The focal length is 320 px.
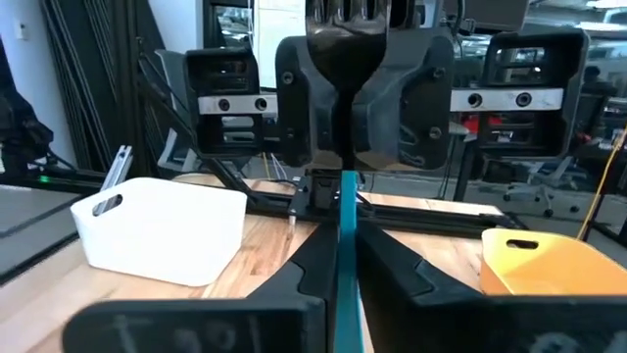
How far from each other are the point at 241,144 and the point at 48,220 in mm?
517

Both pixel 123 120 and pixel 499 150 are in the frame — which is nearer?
pixel 499 150

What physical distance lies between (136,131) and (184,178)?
208 mm

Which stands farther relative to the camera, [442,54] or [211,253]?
[211,253]

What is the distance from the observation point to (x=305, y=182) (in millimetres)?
712

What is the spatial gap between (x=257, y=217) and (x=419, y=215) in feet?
1.054

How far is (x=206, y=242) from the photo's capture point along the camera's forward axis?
1.255ft

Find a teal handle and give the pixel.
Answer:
[343, 205]

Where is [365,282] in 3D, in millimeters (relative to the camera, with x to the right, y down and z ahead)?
(13, 30, 90)

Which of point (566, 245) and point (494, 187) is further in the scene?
point (494, 187)

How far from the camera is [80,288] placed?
375 millimetres

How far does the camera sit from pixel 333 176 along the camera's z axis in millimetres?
595

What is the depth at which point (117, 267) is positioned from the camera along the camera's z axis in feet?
1.345

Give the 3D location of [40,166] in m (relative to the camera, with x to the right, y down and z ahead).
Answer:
(-0.548, -0.020, 0.618)

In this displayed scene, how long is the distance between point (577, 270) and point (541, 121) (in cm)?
40.0

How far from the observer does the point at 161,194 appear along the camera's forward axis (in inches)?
20.20

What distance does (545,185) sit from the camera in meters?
3.236

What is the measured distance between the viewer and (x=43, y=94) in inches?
87.25
